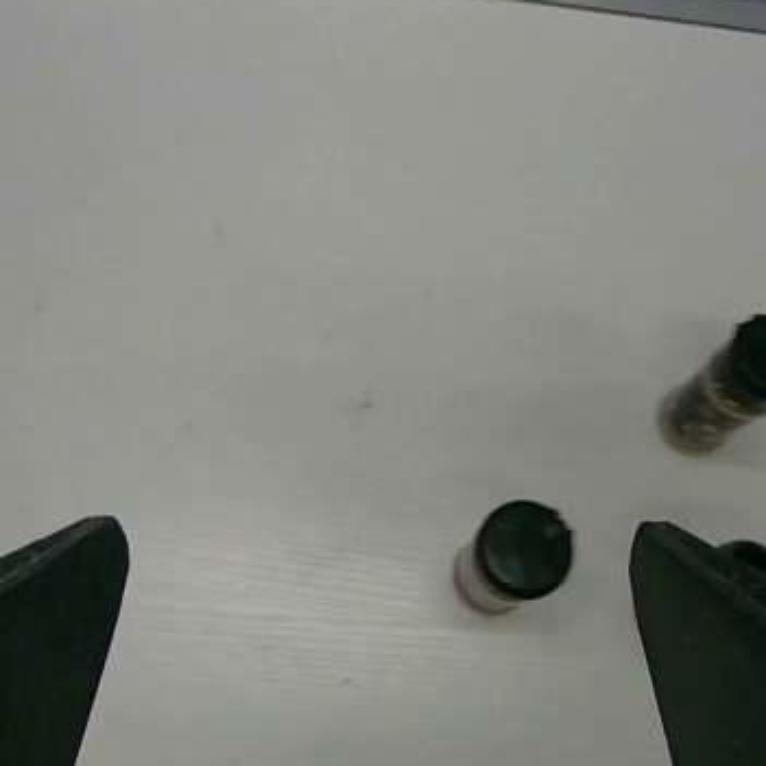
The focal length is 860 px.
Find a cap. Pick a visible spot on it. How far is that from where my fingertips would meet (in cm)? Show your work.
Where the fingertips would meet: at (378, 537), depth ≈ 14.9 cm
Cap: at (522, 544), depth ≈ 34.6 cm
Ahead = object depth - fingertip depth = 34.6 - 14.9 = 19.7 cm
Right of the fingertips ≈ 5.1 cm
Down from the fingertips ≈ 2.5 cm
Total distance = √(ahead² + right² + down²) = √(19.7² + 5.1² + 2.5²) = 20.5 cm
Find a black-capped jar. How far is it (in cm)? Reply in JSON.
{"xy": [760, 369], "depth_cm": 37.4}
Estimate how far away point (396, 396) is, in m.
0.47
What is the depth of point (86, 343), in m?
0.47
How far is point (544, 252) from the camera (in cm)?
49.9
